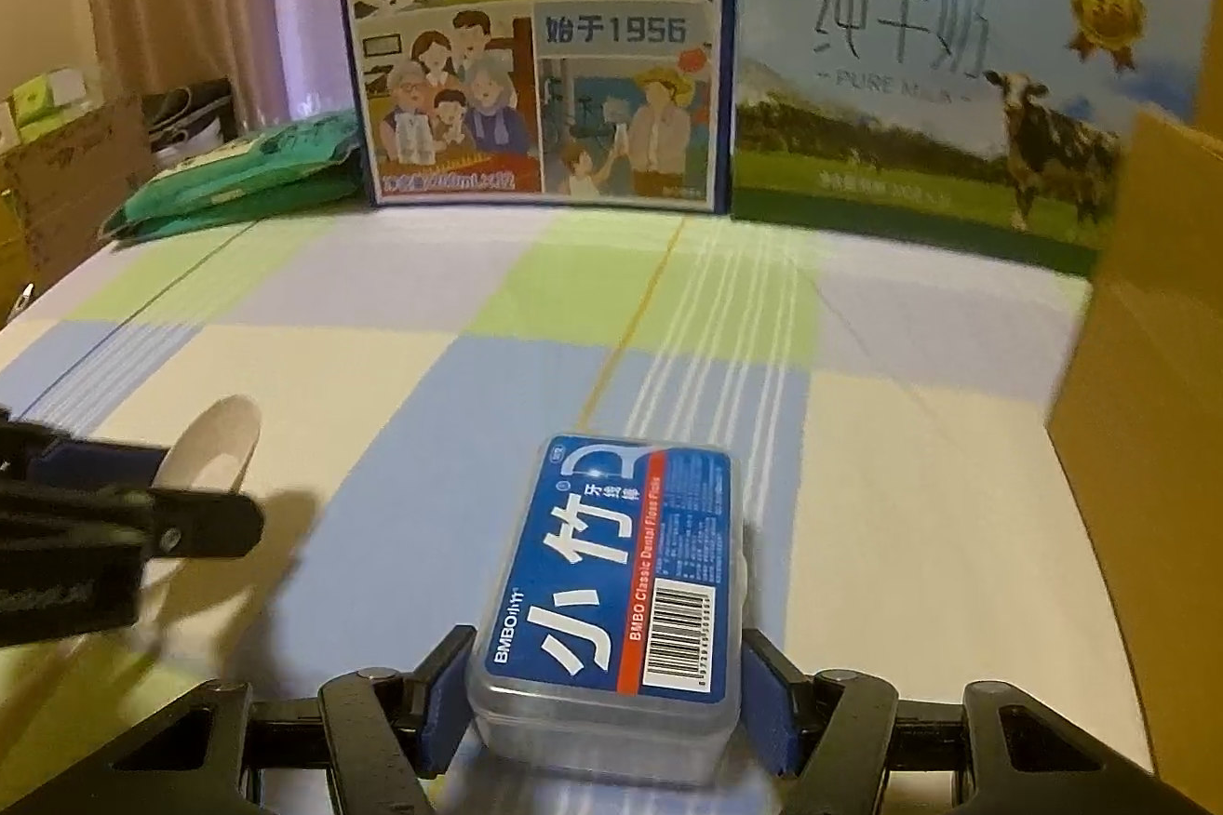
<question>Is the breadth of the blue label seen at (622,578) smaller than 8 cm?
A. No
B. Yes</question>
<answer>B. Yes</answer>
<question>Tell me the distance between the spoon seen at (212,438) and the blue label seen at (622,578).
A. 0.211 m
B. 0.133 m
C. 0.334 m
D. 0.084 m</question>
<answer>B. 0.133 m</answer>
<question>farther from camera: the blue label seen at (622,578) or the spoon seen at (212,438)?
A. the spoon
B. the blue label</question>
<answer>A. the spoon</answer>
